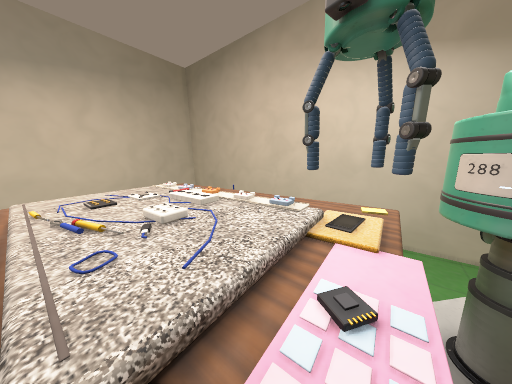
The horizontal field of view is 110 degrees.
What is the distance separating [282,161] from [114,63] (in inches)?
105.43

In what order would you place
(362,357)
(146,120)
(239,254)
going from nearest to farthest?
(362,357)
(239,254)
(146,120)

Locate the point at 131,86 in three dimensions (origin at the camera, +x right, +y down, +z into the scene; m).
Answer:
(-1.841, -1.560, 2.669)

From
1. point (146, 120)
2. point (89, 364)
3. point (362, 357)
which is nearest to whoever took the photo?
point (89, 364)

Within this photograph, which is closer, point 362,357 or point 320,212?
point 362,357

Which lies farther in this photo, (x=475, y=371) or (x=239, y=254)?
(x=475, y=371)

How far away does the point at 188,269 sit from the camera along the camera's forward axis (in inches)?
12.86

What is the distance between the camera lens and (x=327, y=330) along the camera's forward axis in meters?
0.251

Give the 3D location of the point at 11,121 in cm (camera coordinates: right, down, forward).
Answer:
(-253.3, -73.0, 187.0)

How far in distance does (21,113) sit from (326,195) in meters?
3.451

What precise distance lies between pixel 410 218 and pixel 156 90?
3839 mm

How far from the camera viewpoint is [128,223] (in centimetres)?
56.8

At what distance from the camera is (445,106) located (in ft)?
4.802

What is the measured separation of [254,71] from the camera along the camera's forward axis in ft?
8.040

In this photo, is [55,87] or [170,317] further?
[55,87]

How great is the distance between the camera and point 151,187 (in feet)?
4.139

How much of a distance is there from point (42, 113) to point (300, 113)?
2939 mm

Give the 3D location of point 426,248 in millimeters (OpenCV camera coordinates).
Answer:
(1594, 528, 1687)

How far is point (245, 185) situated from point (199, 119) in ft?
5.066

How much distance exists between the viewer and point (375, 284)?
33.7 centimetres

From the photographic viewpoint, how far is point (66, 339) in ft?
0.670

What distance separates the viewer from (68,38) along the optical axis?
212.8 cm

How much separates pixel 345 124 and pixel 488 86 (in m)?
0.959
